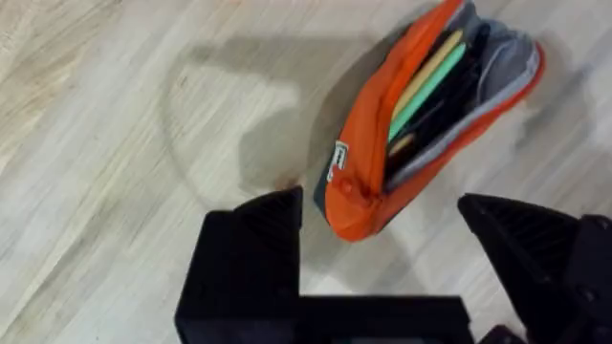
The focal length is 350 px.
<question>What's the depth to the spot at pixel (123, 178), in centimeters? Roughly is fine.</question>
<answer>Approx. 35 centimeters</answer>
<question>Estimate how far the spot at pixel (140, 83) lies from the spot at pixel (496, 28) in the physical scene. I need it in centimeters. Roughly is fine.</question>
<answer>Approx. 32 centimeters</answer>
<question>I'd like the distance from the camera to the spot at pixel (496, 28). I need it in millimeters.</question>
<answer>Approx. 297 millimeters</answer>
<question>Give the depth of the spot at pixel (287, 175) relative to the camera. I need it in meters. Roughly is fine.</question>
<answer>Approx. 0.35 meters</answer>
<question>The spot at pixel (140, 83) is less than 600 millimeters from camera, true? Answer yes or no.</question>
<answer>Yes</answer>
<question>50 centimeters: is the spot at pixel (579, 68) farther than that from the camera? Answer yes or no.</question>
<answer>No</answer>
